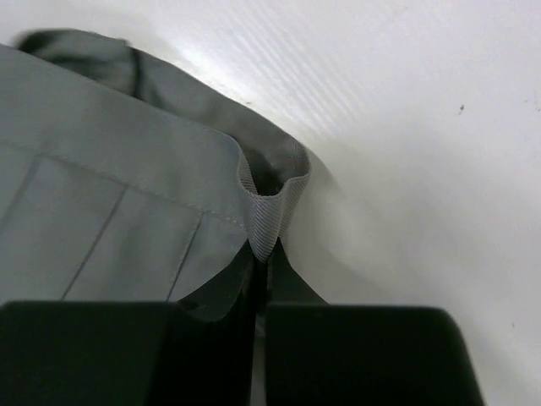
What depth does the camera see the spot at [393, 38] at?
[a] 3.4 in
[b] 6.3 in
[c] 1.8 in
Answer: b
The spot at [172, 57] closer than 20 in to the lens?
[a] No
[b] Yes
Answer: b
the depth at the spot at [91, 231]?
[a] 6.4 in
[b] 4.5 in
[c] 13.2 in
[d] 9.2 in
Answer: a
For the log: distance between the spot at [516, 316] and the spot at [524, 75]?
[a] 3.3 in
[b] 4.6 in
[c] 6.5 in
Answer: b
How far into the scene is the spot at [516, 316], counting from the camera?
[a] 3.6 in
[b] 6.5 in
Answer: b
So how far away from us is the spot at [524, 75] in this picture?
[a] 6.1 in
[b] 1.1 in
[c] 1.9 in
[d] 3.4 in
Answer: a
